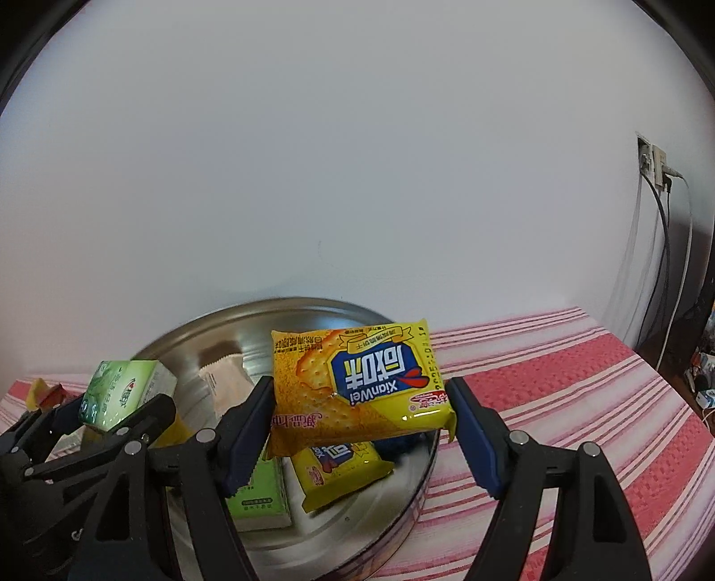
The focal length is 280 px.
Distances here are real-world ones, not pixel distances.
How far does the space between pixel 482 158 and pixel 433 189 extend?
63 millimetres

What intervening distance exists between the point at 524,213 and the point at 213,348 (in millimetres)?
363

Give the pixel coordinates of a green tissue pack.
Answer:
(259,501)

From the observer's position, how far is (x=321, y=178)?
22.7cm

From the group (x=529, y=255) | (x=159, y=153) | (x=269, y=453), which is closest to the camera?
(x=269, y=453)

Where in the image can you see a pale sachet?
(224, 380)

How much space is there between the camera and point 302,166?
21.9cm

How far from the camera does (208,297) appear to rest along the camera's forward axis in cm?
27.3

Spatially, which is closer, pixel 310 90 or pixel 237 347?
pixel 310 90

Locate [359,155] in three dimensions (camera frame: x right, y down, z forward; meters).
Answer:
(0.003, -0.135, 0.218)

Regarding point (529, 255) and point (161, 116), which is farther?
point (529, 255)

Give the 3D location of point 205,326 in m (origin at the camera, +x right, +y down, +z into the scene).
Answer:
(-0.151, 0.019, 0.245)

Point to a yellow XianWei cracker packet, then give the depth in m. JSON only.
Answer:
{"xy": [358, 389], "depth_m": 0.101}

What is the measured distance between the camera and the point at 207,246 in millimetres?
246

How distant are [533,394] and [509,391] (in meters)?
0.024

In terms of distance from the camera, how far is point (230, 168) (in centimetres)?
21.0

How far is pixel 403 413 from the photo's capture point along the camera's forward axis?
0.093m

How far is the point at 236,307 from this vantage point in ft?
0.829

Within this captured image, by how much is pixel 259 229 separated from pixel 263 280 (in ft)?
0.181

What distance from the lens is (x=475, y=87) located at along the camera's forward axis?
17.6cm
